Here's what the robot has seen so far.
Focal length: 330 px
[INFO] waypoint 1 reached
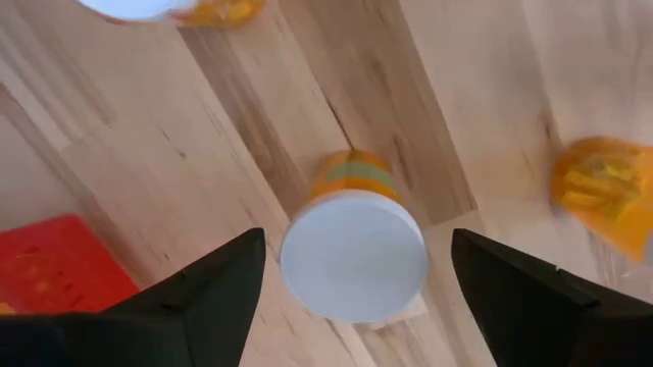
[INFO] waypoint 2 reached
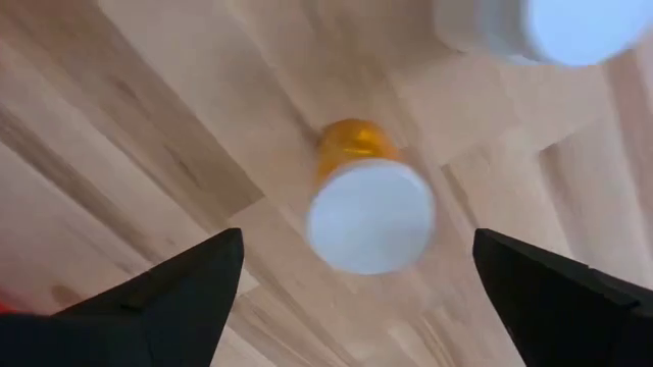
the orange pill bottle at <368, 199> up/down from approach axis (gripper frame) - up 0.011 m
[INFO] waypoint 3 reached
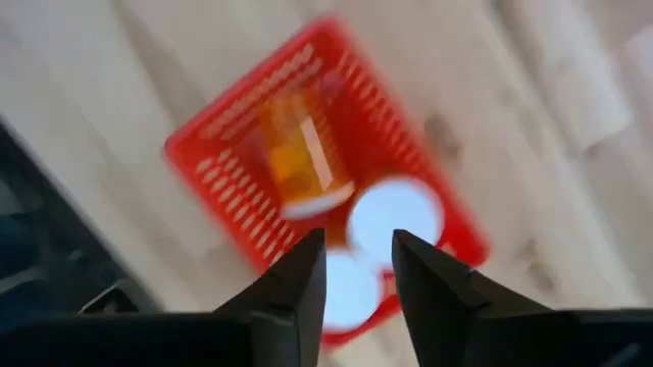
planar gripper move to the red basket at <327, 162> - left 0.013 m, up 0.003 m
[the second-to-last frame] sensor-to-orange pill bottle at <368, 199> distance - 0.113 m
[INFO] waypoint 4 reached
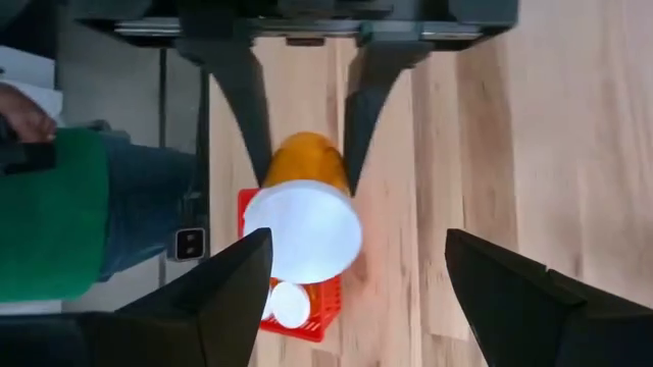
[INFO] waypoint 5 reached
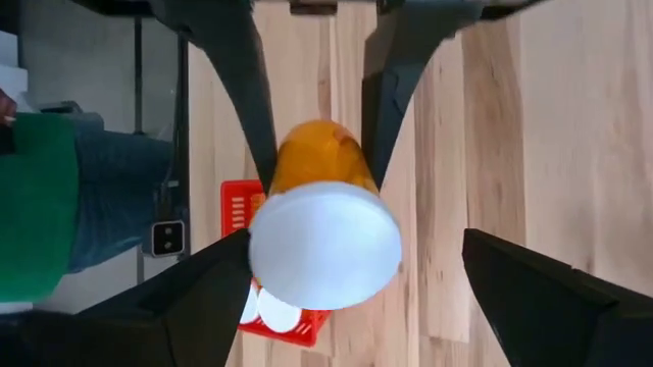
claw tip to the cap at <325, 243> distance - 0.020 m
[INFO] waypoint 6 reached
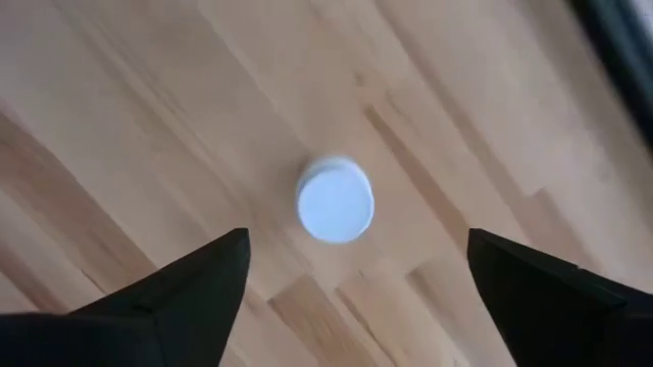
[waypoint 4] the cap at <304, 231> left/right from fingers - left 0.020 m
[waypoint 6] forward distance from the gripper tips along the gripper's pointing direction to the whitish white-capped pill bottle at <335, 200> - 0.046 m
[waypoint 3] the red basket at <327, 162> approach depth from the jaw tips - 0.080 m
